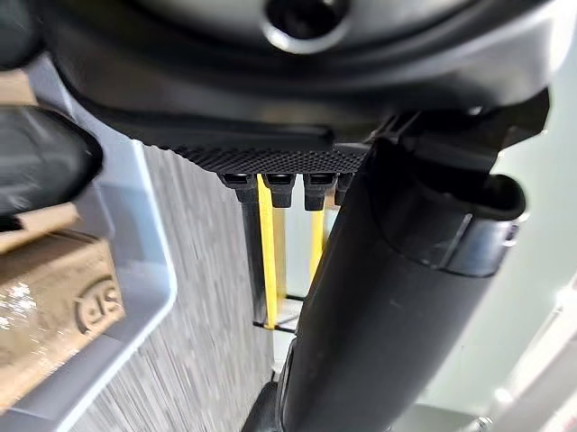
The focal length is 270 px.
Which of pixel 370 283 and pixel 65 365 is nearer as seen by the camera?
pixel 370 283

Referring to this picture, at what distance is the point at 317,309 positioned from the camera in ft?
0.271

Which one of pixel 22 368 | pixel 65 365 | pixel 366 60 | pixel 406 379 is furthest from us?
pixel 65 365

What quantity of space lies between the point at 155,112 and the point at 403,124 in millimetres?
57

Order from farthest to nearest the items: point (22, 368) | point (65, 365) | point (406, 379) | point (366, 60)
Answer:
point (65, 365)
point (22, 368)
point (406, 379)
point (366, 60)

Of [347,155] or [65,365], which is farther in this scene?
[65,365]

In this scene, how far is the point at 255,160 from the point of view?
0.105 meters

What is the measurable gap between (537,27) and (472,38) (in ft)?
0.048

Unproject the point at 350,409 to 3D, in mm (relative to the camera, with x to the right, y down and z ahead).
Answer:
(14, 56, 85)

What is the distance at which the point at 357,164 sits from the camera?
0.347 feet

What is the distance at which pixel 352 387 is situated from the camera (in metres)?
0.080

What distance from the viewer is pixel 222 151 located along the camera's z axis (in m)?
0.093

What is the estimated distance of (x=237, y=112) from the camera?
0.061 meters

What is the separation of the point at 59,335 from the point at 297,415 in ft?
1.349

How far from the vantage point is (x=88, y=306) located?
0.385 meters

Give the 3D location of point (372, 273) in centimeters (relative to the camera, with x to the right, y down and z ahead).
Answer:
(1.7, 1.1, 6.8)

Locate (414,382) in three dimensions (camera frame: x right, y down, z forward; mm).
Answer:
(31, 44, 78)

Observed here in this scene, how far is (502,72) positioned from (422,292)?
49 millimetres

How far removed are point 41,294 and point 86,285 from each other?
5.4cm

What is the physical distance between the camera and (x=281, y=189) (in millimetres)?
158

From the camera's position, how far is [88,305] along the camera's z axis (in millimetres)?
385

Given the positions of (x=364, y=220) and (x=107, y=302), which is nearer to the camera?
(x=364, y=220)

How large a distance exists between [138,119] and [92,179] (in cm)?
41.9
